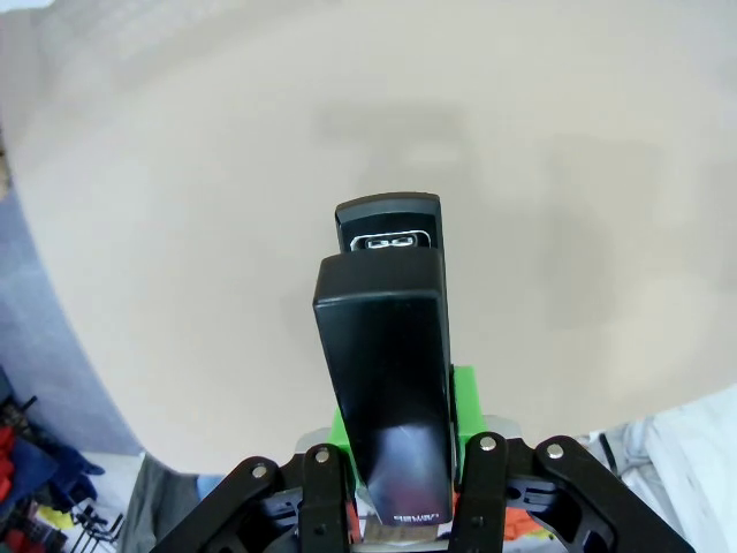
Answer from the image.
(1) Estimate depth: the spot at x=510, y=455.
Solution: Somewhere near 0.101 m.
(2) I'm checking: the black stapler located at x=389, y=357 further than 0.2 m from the camera? Yes or no?
Solution: No
(3) farther from camera: the spot at x=158, y=159 or the spot at x=77, y=495?
Solution: The spot at x=77, y=495, I'd say.
(4) Can you tell how far the spot at x=605, y=93 is from the camera?
Solution: The spot at x=605, y=93 sits about 0.192 m away.
